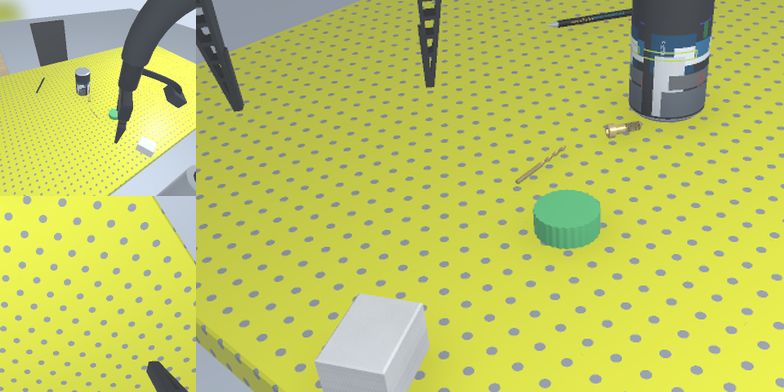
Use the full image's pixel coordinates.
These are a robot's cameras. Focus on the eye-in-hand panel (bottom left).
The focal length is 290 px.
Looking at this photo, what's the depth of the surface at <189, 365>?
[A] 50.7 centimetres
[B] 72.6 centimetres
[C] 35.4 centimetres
C
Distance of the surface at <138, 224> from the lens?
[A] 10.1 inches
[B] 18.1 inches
A
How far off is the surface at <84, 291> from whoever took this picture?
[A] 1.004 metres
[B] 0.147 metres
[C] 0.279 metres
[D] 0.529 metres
C
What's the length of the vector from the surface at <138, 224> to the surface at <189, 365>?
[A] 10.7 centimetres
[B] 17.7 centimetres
B
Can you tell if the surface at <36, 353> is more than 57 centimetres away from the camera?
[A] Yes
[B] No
B
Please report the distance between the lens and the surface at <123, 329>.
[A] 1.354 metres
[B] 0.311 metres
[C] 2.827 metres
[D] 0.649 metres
B
